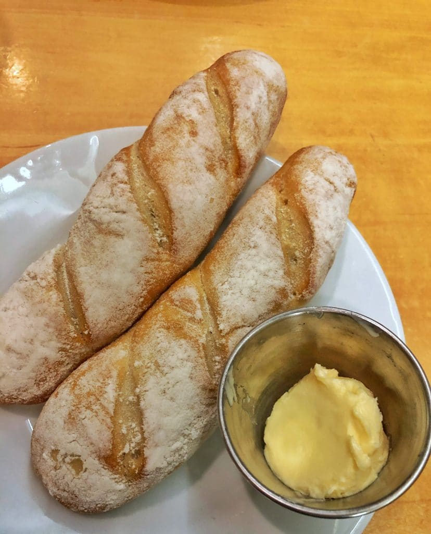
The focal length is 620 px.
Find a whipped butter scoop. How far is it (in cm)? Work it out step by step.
Location: (326, 436)
Edges: (321, 365), (331, 497)
Span in pixels = sqrt((331 - 321)^2 + (497 - 365)^2) = 132 px
True span: about 4.3 cm
Depth = focal length * true span / span in pixels = 620 * 4.3 / 132 = 20.2 cm
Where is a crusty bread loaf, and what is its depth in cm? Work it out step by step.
Location: (191, 341)
Edges: (55, 496), (345, 160)
Span in pixels = sqrt((345 - 55)^2 + (496 - 160)^2) = 444 px
True span: about 16.2 cm
Depth = focal length * true span / span in pixels = 620 * 16.2 / 444 = 22.6 cm
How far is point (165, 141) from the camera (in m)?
0.240
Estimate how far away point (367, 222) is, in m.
0.283
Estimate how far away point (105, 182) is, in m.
0.241
